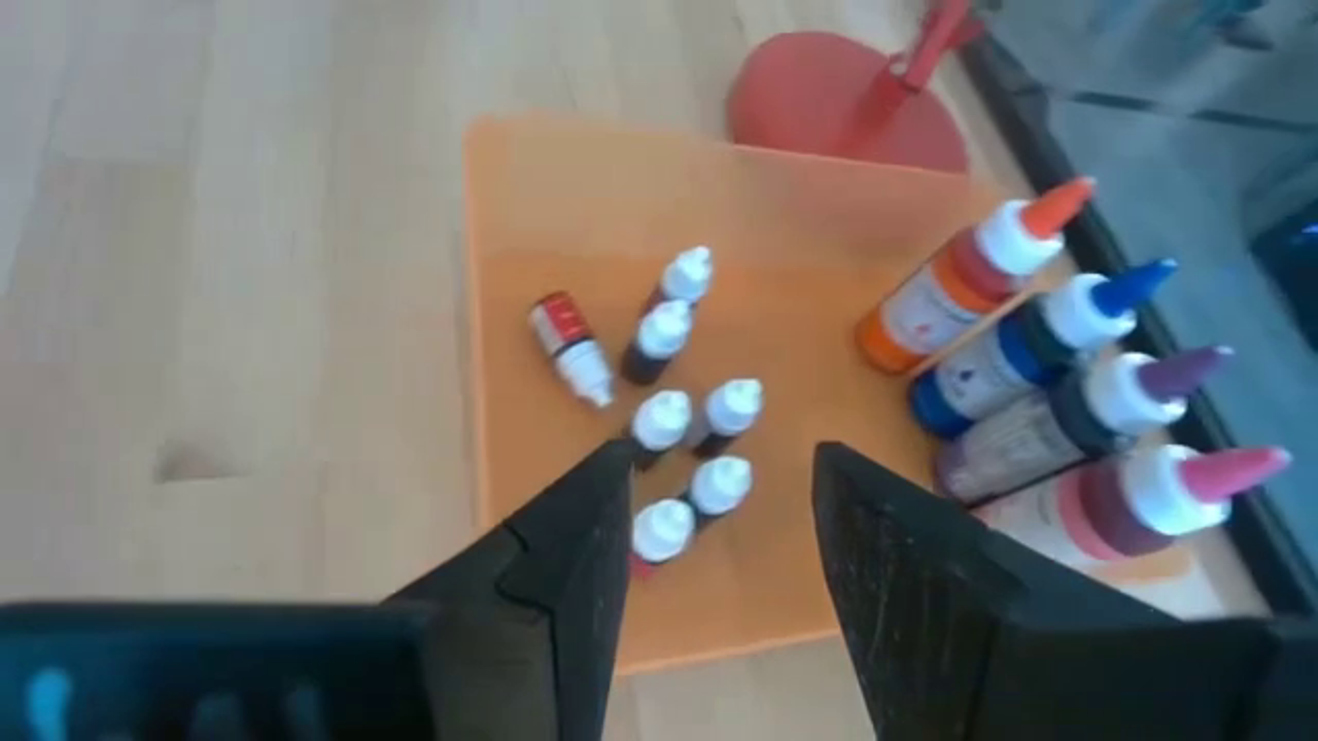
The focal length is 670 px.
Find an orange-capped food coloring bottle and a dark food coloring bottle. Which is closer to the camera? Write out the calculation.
Orange-capped food coloring bottle: pixel (973, 276), depth ≈ 28.0 cm
Dark food coloring bottle: pixel (666, 326), depth ≈ 25.0 cm
Comparison: 25.0 < 28.0
Answer: dark food coloring bottle
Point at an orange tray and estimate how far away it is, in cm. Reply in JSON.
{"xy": [598, 196], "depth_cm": 27.5}
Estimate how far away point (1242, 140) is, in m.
3.054
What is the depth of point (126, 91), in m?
0.268
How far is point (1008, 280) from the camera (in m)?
0.275
